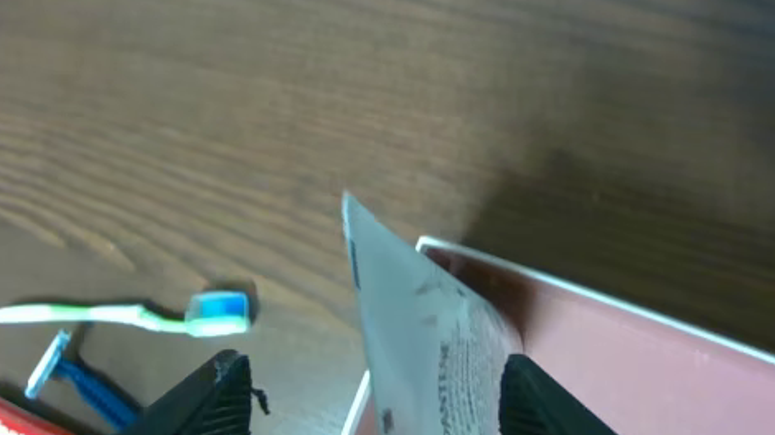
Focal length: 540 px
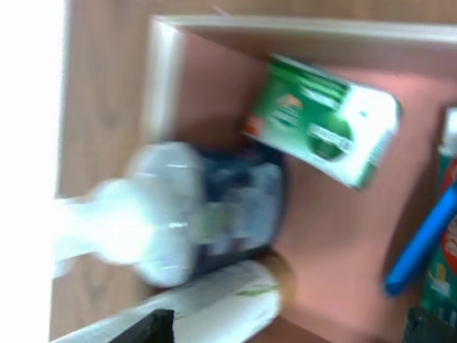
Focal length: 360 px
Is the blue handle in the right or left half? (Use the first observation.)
left
